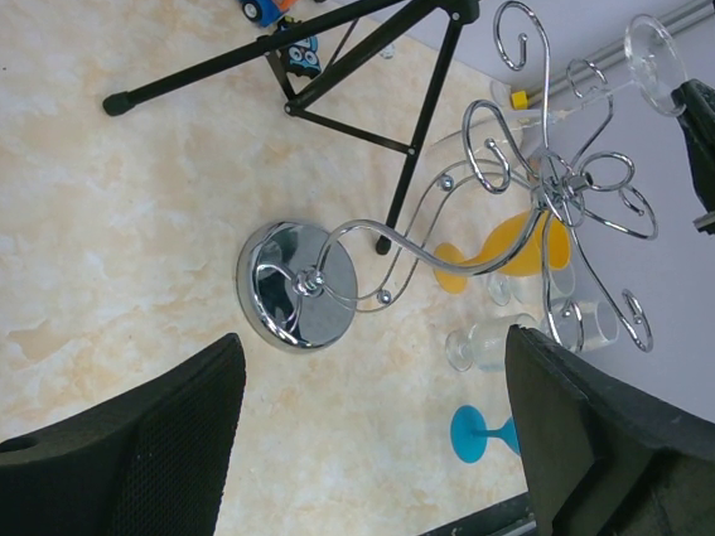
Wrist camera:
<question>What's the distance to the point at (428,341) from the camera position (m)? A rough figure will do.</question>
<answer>approx. 0.72 m</answer>
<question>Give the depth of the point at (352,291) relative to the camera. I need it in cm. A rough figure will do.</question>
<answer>approx. 63 cm</answer>
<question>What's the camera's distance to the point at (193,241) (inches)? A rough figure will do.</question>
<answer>approx. 21 in</answer>
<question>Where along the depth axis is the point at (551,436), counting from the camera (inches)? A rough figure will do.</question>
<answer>approx. 4 in</answer>
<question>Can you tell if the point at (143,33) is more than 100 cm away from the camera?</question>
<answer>no</answer>
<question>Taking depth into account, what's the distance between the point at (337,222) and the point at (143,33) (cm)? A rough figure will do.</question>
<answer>approx. 28 cm</answer>
